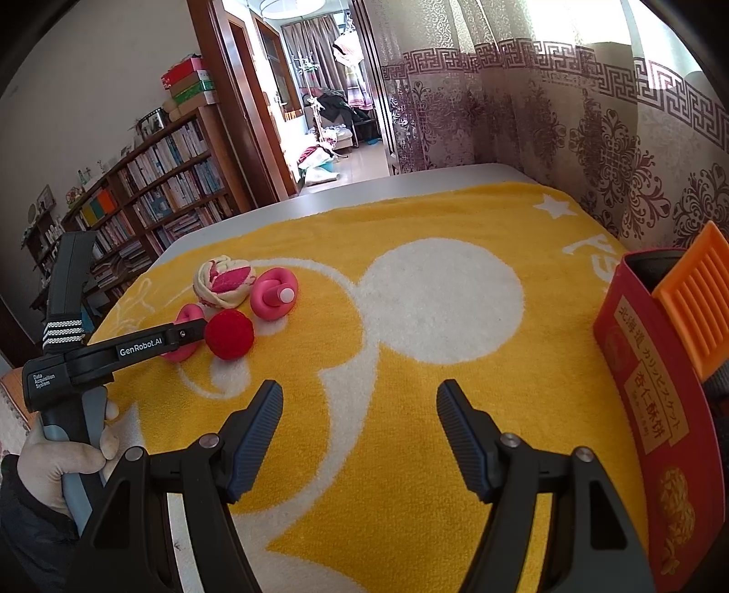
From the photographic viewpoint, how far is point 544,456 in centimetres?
6.5

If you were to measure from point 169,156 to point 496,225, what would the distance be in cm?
173.3

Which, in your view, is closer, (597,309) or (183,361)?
(597,309)

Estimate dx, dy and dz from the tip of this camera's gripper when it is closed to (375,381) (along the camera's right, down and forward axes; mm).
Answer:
(9, 7, 40)

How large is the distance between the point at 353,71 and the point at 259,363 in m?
4.49

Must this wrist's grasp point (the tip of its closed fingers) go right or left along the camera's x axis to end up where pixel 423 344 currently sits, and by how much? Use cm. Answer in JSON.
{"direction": "right", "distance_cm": 4.2}

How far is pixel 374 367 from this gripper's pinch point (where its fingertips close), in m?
0.05

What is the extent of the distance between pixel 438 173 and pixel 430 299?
355mm

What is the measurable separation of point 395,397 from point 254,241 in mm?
325

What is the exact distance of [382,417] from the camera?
0.491ft

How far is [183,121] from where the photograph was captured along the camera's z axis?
40.23 inches

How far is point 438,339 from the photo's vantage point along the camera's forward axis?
182 millimetres

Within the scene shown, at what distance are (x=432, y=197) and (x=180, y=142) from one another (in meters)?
1.56

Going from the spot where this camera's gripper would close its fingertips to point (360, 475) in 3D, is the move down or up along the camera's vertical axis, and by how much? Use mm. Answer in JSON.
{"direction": "down", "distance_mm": 48}

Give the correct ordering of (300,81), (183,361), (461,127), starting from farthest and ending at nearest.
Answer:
(300,81), (461,127), (183,361)

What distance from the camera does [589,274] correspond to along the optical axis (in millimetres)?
184

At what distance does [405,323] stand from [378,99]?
1.43m

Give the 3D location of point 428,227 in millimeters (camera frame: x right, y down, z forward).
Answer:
(78, -93, 296)

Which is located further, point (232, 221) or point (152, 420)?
point (232, 221)

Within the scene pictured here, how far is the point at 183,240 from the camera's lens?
1.815 ft

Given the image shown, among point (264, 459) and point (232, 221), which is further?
point (232, 221)

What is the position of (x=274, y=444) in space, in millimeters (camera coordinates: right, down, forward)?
(-51, 80, 149)

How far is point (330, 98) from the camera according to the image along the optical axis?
3.41 m

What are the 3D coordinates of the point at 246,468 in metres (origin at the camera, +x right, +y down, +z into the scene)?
(-0.035, 0.049, 0.072)

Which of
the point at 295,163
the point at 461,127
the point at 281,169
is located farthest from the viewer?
the point at 295,163

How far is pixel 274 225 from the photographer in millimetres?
411

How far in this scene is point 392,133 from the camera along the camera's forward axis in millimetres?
1157
